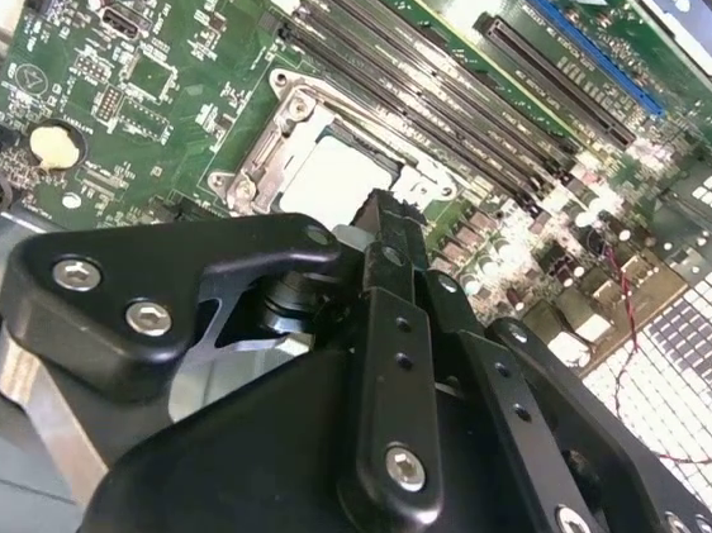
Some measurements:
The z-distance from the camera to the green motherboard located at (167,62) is 204 mm.
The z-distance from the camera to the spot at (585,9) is 167 mm.
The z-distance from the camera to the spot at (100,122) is 215 mm.
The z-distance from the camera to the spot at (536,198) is 240 mm.
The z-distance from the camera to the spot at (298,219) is 112 mm.
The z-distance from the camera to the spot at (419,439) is 69 mm.
